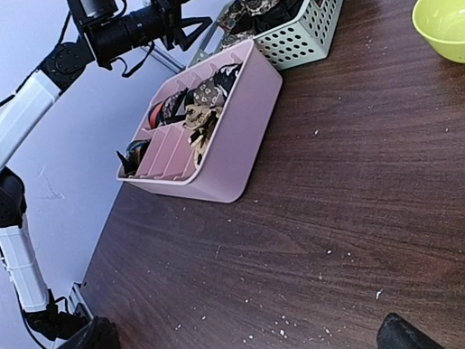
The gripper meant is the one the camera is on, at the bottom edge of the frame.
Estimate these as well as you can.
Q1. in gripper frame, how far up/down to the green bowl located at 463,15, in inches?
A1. Shift 5.9 in up.

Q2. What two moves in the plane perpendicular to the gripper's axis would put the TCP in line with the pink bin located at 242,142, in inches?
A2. It's 0.1 in left and 1.3 in down.

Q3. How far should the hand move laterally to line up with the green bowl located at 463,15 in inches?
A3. Around 9.7 in right.

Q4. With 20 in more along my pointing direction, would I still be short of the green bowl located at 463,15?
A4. no

